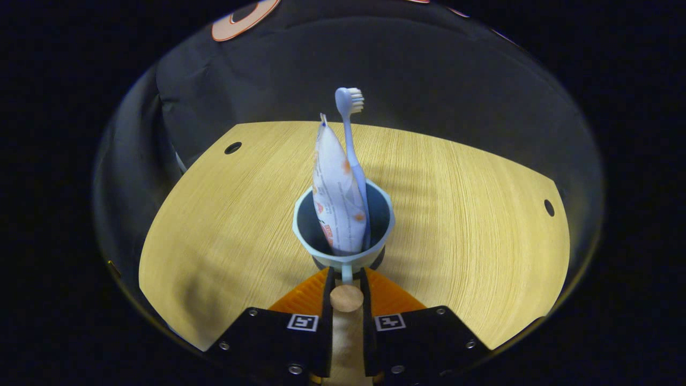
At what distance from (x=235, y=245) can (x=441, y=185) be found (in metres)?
0.368

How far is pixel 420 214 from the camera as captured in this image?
238mm

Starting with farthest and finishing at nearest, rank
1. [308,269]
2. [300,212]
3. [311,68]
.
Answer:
[311,68]
[308,269]
[300,212]

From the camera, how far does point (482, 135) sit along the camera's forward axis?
0.914ft

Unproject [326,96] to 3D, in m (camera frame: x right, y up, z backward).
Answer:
(-0.043, 0.270, -0.341)

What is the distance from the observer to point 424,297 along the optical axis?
169mm

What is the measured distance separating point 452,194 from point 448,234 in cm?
8.3

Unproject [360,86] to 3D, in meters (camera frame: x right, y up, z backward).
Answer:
(0.036, 0.265, -0.291)

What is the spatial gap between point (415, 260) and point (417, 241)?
3.1 centimetres

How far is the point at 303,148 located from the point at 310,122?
0.128 metres

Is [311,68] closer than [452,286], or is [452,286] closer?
[452,286]

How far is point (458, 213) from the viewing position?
23.3 centimetres

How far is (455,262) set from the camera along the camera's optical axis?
0.625 feet

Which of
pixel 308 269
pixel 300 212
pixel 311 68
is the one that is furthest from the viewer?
pixel 311 68

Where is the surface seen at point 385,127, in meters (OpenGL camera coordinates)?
(0.099, 0.190, -0.372)

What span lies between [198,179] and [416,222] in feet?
1.706

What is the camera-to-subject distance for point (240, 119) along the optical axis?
0.425 m

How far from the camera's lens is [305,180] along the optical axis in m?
0.298

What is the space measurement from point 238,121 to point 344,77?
14.72 inches

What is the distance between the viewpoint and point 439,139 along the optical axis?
1.114ft

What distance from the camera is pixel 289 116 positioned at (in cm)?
42.3

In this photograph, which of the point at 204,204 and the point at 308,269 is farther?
the point at 204,204

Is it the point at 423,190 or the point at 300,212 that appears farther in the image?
the point at 423,190
